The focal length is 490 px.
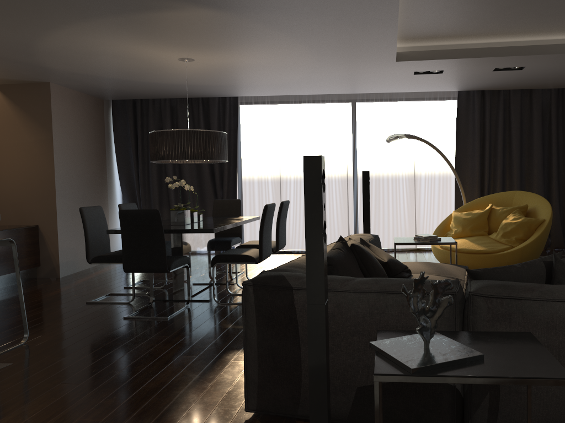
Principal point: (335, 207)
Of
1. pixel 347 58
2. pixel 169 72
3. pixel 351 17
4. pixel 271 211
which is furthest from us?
pixel 169 72

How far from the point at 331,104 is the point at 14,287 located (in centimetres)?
500

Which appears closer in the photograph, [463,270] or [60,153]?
[463,270]

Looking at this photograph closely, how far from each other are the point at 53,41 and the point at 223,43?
4.99ft

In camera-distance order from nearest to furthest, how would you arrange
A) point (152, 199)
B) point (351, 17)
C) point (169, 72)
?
point (351, 17) < point (169, 72) < point (152, 199)

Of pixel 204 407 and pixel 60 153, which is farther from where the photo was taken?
pixel 60 153

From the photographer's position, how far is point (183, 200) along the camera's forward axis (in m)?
7.79

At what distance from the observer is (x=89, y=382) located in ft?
9.49

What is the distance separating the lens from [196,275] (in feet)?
17.0

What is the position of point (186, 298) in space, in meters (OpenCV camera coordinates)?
(-1.51, 0.93, 4.90)

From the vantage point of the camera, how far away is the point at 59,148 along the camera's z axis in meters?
6.31

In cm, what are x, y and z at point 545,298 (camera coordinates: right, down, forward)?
(87, 38, 202)

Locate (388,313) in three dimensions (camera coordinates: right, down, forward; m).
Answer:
(0.24, 0.48, 2.17)

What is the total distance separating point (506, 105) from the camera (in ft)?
24.7

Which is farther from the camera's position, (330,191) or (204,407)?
(330,191)

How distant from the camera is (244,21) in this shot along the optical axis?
4.00 m

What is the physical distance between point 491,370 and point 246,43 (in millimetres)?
3946

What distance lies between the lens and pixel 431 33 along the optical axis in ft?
16.6

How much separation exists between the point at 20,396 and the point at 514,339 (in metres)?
2.66

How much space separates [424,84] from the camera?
6778 millimetres

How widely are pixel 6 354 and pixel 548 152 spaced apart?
23.8 ft

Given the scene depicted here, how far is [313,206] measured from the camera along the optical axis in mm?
1875

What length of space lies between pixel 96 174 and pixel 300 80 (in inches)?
135
